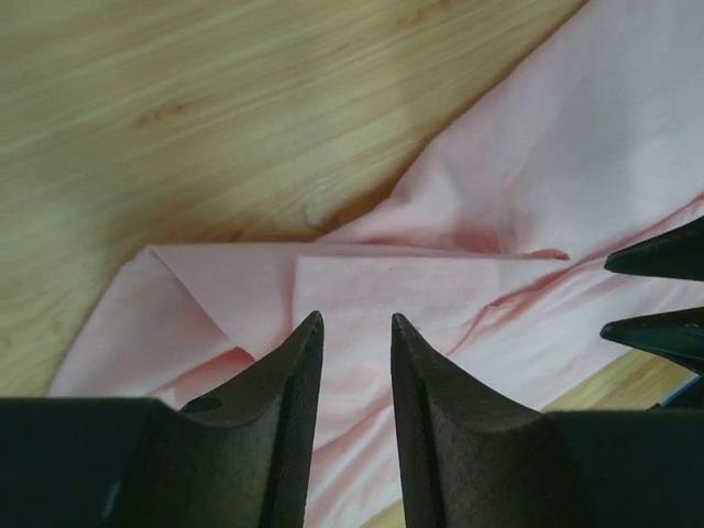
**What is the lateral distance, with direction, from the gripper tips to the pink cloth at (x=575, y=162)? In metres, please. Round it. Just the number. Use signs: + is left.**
-0.15

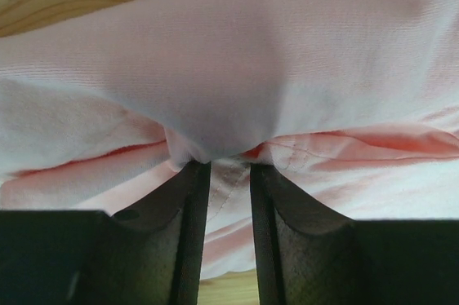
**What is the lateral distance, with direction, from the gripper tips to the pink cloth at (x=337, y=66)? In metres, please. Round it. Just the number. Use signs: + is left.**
-0.03

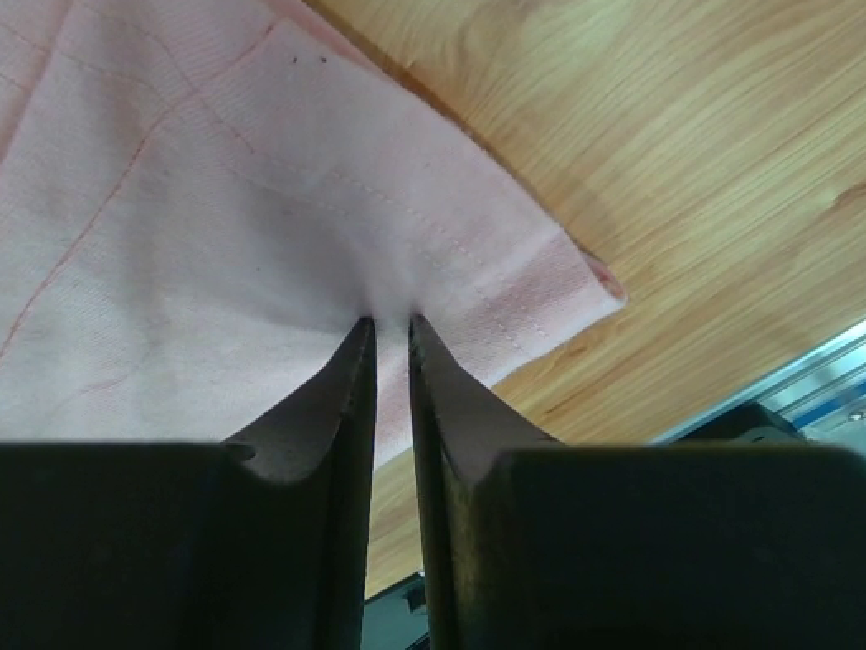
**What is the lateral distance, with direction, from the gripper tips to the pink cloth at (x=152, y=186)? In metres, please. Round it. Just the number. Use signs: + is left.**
+0.04

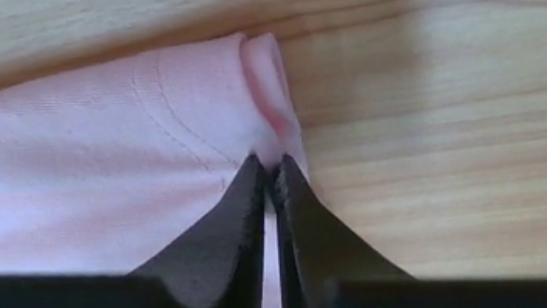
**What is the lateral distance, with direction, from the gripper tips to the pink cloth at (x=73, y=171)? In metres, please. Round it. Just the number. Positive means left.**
+0.05

